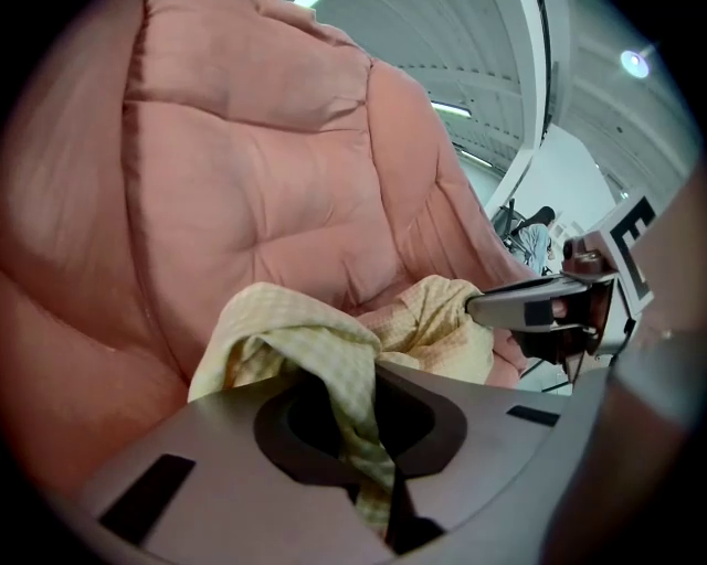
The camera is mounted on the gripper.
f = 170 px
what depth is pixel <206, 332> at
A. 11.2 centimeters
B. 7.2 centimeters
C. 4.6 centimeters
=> A
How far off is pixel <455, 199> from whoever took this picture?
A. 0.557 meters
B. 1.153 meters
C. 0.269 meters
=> C
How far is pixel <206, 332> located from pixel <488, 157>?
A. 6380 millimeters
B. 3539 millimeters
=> A
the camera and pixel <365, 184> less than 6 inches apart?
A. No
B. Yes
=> A
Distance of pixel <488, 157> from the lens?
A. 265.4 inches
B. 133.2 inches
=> B
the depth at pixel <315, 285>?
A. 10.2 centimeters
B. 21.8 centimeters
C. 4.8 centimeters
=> B
